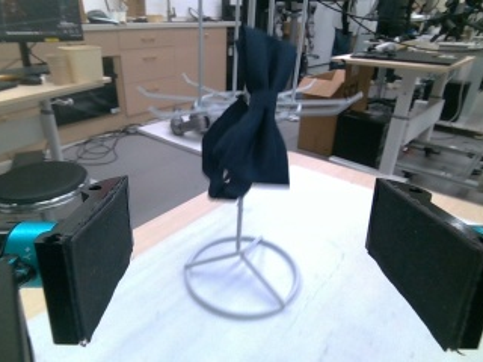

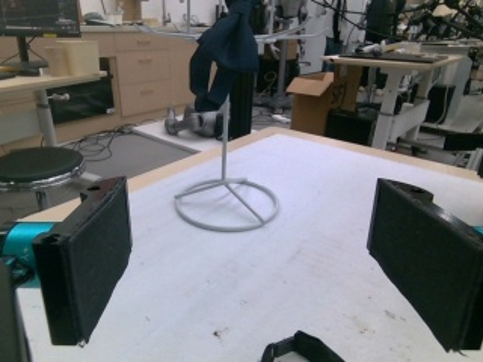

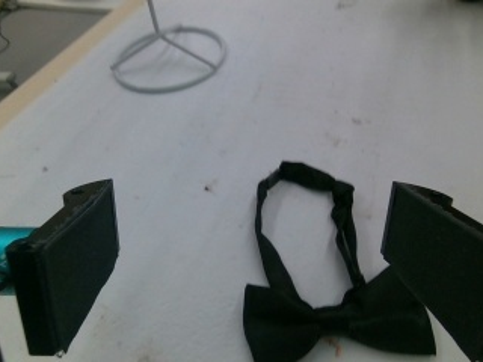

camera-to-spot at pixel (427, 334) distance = 0.18 m.
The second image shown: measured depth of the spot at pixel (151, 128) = 2.85 m.
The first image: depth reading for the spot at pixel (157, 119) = 3.03 m.
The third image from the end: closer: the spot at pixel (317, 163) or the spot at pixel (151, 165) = The spot at pixel (317, 163).
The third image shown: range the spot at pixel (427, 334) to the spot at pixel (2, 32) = 2.64 m.
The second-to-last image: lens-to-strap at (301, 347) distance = 0.24 m.
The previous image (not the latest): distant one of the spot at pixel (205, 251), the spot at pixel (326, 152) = The spot at pixel (326, 152).
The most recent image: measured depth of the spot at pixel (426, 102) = 0.31 m.
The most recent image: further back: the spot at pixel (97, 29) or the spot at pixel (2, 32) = The spot at pixel (2, 32).
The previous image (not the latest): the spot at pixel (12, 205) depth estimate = 1.61 m.
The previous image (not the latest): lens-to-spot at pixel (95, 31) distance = 2.46 m.
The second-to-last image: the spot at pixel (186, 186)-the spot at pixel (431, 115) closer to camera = The spot at pixel (186, 186).
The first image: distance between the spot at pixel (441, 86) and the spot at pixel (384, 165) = 0.87 m.
